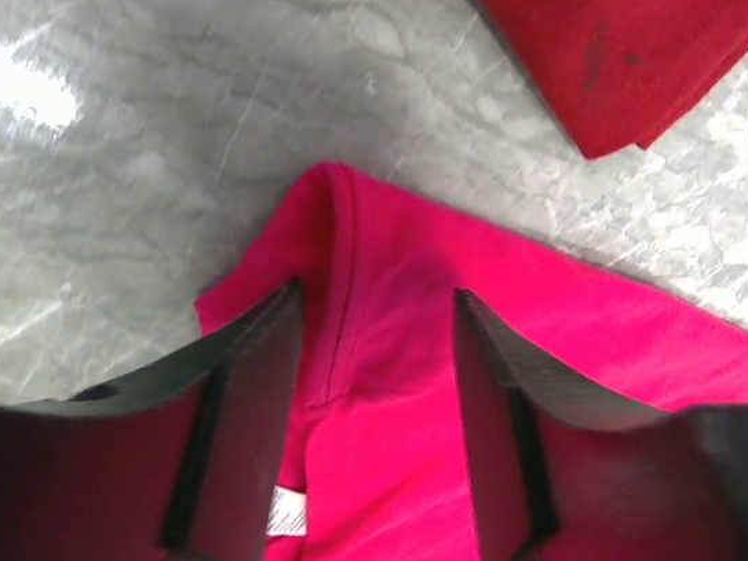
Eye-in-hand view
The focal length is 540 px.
The cloth located at (380, 257) is located 13 millimeters from the end effector's fingertips.
